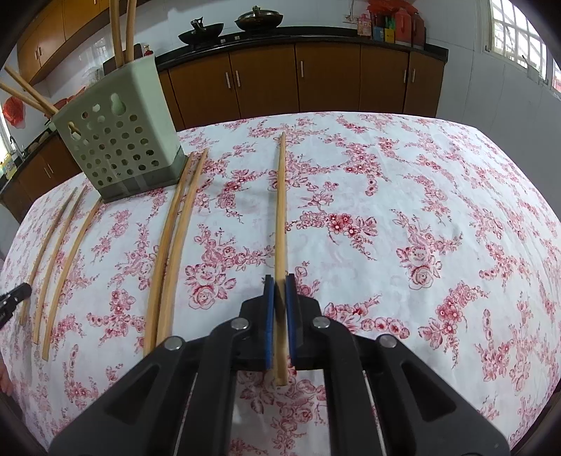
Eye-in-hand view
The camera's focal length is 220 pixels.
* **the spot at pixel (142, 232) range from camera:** 17.6 centimetres.
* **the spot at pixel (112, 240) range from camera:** 17.3 centimetres.
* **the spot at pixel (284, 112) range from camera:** 126.4 centimetres.
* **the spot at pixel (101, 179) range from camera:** 19.3 centimetres.
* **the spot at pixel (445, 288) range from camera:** 11.7 centimetres.
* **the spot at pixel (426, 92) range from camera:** 110.7 centimetres.
